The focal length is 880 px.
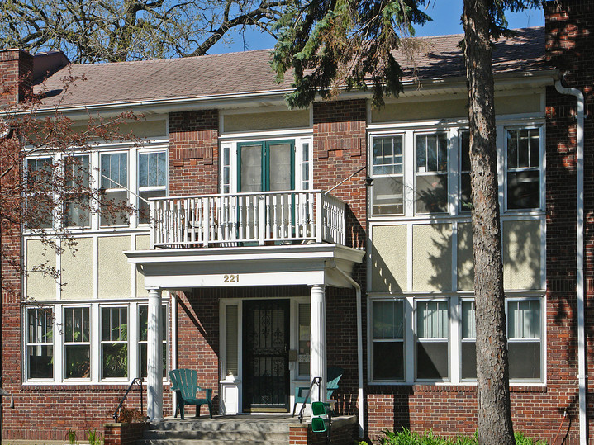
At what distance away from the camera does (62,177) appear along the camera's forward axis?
13.2m

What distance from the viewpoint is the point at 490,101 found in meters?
14.7

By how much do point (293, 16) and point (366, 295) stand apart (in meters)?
5.52

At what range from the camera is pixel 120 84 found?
68.5 feet

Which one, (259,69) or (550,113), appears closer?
(550,113)

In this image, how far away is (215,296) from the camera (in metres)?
18.2

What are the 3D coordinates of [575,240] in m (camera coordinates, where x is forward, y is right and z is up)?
(16.34, 5.17, -0.34)

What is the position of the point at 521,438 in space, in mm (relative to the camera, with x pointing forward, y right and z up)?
(15606, 4013, -3865)

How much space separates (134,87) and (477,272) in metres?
9.81

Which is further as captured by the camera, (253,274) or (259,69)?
(259,69)

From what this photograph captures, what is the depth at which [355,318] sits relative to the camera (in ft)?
57.2

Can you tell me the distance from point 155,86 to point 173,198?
4515 mm

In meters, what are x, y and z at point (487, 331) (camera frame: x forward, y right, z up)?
(14.19, 3.09, -1.76)

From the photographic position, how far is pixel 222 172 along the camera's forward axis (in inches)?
727

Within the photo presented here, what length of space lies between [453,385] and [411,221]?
328 centimetres

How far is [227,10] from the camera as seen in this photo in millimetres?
32510

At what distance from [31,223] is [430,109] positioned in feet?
27.8

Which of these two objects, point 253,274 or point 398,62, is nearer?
point 253,274

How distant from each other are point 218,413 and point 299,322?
247 cm

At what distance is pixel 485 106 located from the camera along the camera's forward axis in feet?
48.0

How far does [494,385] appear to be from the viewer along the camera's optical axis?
14045 millimetres
